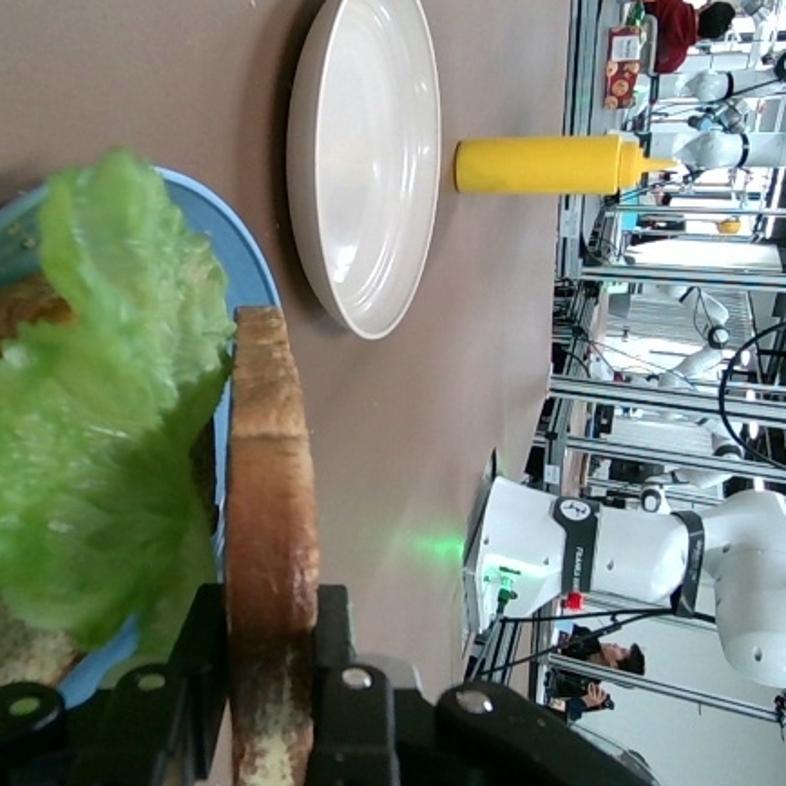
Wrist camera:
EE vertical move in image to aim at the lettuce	Up
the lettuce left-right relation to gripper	Left
